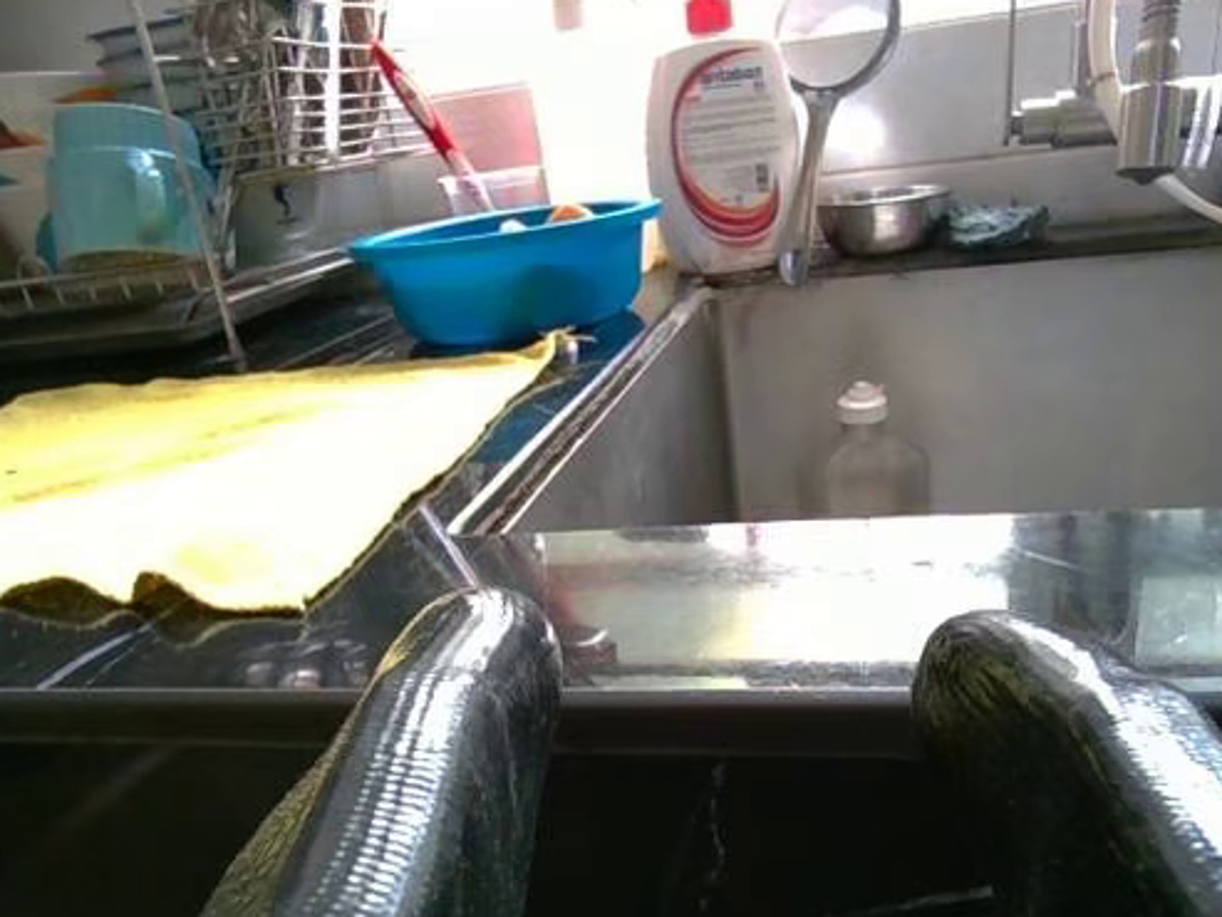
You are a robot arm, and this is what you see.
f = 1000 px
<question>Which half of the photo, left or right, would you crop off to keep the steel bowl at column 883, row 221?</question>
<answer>Left</answer>
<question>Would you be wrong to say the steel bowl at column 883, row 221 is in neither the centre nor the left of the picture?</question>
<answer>No</answer>
